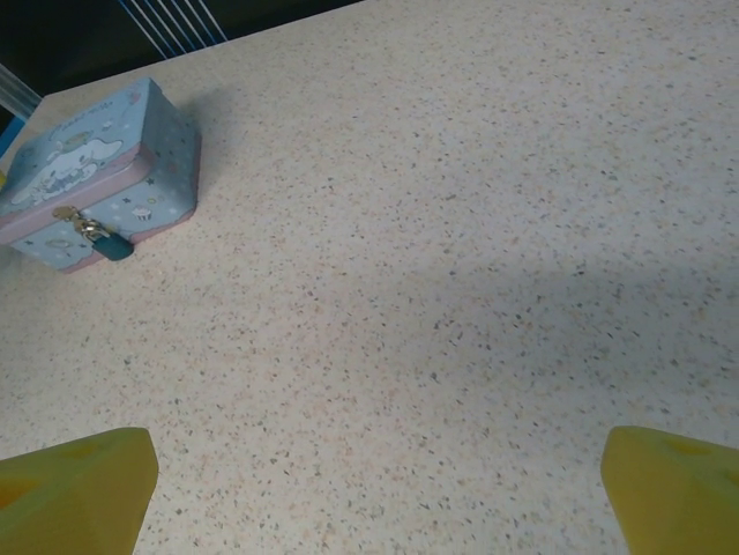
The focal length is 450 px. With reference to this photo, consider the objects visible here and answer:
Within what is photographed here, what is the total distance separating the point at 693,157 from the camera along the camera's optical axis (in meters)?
0.26

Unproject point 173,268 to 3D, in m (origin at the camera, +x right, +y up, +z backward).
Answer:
(-0.173, 0.012, -0.395)

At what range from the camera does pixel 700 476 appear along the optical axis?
0.07 m

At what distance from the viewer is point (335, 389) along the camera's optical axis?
0.28 meters

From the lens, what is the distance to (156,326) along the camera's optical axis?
0.37m

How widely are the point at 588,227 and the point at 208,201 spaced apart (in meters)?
0.33

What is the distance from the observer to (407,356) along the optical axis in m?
0.27

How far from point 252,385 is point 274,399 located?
0.071 feet

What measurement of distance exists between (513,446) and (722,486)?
0.564ft

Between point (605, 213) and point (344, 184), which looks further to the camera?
point (344, 184)

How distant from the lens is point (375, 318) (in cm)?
29.4

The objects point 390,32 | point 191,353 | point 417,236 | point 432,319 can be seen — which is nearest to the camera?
point 432,319

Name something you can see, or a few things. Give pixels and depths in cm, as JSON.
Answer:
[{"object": "hasp", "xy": [83, 226], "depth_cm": 39.9}]

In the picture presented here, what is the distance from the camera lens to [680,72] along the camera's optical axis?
0.30 m

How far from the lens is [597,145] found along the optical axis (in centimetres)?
29.3

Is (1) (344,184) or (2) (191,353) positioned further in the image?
(1) (344,184)

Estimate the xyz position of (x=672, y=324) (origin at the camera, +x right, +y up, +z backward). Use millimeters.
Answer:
(152, -21, -226)

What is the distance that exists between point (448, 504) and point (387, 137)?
0.902ft
